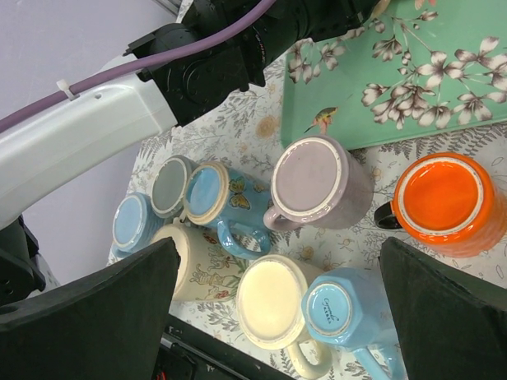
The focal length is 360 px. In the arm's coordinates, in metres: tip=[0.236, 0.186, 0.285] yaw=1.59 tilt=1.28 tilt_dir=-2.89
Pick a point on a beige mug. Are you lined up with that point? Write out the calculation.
Beige mug: at (210, 271)
Where the gripper would land if lowered vertically: (449, 288)
Error right in the picture ≈ -0.270 m
Error up in the picture ≈ 0.032 m
Picture right, in the arm's axes = (cos(yaw), sin(yaw)) = (cos(1.59), sin(1.59)) = (-0.019, 1.000)
Picture up, in the arm's axes = (-sin(yaw), cos(yaw)) = (-1.000, -0.019)
Move = error right × picture right + error up × picture up = -0.270 × (-0.019, 1.000) + 0.032 × (-1.000, -0.019) = (-0.027, -0.271) m
Goal = tip + move = (0.236, 0.186) + (-0.027, -0.271) = (0.209, -0.085) m
Distance to move = √((-0.027)² + (-0.271)²) = 0.272 m
Lined up (within 0.02 m)? 0.272 ≥ 0.02, so no
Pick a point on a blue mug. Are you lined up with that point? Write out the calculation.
Blue mug: at (226, 196)
Where the gripper would land if lowered vertically: (449, 288)
Error right in the picture ≈ -0.208 m
Error up in the picture ≈ 0.112 m
Picture right, in the arm's axes = (cos(yaw), sin(yaw)) = (cos(1.59), sin(1.59)) = (-0.019, 1.000)
Picture up, in the arm's axes = (-sin(yaw), cos(yaw)) = (-1.000, -0.019)
Move = error right × picture right + error up × picture up = -0.208 × (-0.019, 1.000) + 0.112 × (-1.000, -0.019) = (-0.108, -0.210) m
Goal = tip + move = (0.236, 0.186) + (-0.108, -0.210) = (0.128, -0.024) m
Distance to move = √((-0.108)² + (-0.210)²) = 0.236 m
Lined up (within 0.02 m)? 0.236 ≥ 0.02, so no
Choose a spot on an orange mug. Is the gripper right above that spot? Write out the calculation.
Orange mug: at (449, 209)
Where the gripper would land if lowered vertically: (449, 288)
Error right in the picture ≈ 0.029 m
Error up in the picture ≈ 0.058 m
Picture right, in the arm's axes = (cos(yaw), sin(yaw)) = (cos(1.59), sin(1.59)) = (-0.019, 1.000)
Picture up, in the arm's axes = (-sin(yaw), cos(yaw)) = (-1.000, -0.019)
Move = error right × picture right + error up × picture up = 0.029 × (-0.019, 1.000) + 0.058 × (-1.000, -0.019) = (-0.059, 0.028) m
Goal = tip + move = (0.236, 0.186) + (-0.059, 0.028) = (0.177, 0.214) m
Distance to move = √((-0.059)² + 0.028²) = 0.065 m
Lined up (within 0.02 m)? 0.065 ≥ 0.02, so no
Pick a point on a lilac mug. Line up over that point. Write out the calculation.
Lilac mug: at (321, 180)
Where the gripper would land if lowered vertically: (449, 288)
Error right in the picture ≈ -0.092 m
Error up in the picture ≈ 0.114 m
Picture right, in the arm's axes = (cos(yaw), sin(yaw)) = (cos(1.59), sin(1.59)) = (-0.019, 1.000)
Picture up, in the arm's axes = (-sin(yaw), cos(yaw)) = (-1.000, -0.019)
Move = error right × picture right + error up × picture up = -0.092 × (-0.019, 1.000) + 0.114 × (-1.000, -0.019) = (-0.112, -0.094) m
Goal = tip + move = (0.236, 0.186) + (-0.112, -0.094) = (0.124, 0.092) m
Distance to move = √((-0.112)² + (-0.094)²) = 0.146 m
Already lined up (within 0.02 m)? 0.146 ≥ 0.02, so no
